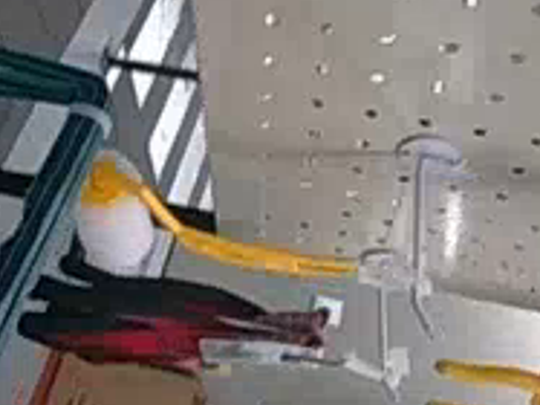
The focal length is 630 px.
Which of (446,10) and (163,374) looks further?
(163,374)

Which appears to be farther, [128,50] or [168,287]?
[128,50]

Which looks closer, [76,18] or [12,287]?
[12,287]

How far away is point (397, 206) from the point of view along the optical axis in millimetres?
424

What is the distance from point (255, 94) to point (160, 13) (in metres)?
3.109

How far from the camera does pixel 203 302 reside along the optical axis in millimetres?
435

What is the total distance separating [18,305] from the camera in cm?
19.3

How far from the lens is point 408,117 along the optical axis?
1.121 feet

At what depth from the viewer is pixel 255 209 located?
0.469m

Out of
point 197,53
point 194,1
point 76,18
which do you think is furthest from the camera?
point 76,18

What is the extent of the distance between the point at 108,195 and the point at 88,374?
2620mm

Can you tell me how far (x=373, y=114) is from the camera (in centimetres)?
34.8

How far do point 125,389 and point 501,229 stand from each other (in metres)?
2.533

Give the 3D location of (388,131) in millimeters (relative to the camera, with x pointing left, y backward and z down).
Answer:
(-66, -357, -40)

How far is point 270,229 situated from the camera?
0.491 meters

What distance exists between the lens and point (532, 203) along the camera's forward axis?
386 millimetres

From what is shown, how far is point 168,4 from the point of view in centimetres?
333.8

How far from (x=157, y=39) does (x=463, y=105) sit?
3.136 m

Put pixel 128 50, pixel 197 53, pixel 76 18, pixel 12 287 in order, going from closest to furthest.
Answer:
pixel 12 287
pixel 197 53
pixel 76 18
pixel 128 50

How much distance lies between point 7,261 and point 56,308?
0.890 ft

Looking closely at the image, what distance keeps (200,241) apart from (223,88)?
0.290 ft

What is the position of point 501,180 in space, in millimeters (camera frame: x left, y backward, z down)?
(-133, -373, -13)

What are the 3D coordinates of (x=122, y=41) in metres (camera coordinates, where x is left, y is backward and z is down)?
(0.703, -2.899, -0.765)
